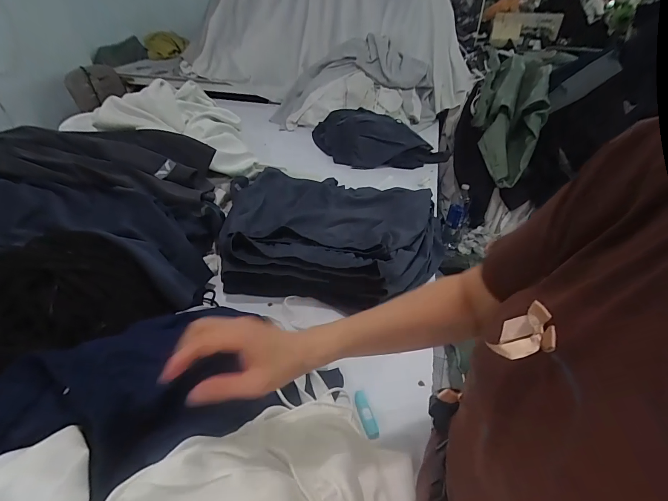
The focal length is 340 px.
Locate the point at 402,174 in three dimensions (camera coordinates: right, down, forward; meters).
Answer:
(0.239, -0.265, 1.190)

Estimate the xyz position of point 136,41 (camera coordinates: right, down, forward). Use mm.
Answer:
(-1143, -1204, 1974)

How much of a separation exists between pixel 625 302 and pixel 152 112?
0.983 m

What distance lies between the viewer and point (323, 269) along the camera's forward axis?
0.652m

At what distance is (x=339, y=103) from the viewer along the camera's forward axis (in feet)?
4.677

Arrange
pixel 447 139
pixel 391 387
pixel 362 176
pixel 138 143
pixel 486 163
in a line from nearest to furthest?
pixel 391 387 → pixel 138 143 → pixel 362 176 → pixel 486 163 → pixel 447 139

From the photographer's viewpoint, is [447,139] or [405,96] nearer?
[405,96]

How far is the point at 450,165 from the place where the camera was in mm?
1665

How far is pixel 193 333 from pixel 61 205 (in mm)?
537

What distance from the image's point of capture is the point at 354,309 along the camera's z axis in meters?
0.666

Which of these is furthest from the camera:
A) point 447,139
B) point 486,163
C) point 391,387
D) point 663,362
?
point 447,139

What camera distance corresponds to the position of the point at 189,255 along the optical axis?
0.705m

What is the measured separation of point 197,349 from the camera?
1.014ft

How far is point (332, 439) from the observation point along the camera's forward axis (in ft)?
1.418

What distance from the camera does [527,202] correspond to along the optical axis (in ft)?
4.929

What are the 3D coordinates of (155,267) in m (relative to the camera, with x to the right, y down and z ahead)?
(-0.323, 0.031, 0.619)

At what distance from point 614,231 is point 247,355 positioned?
29.5 cm

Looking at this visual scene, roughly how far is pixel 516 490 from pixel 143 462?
37.7 cm

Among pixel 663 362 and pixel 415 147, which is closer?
pixel 663 362

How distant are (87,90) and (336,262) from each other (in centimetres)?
167.4

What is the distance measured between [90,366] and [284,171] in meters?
0.779

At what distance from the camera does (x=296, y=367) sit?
0.333m

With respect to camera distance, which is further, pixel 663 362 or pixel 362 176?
pixel 362 176
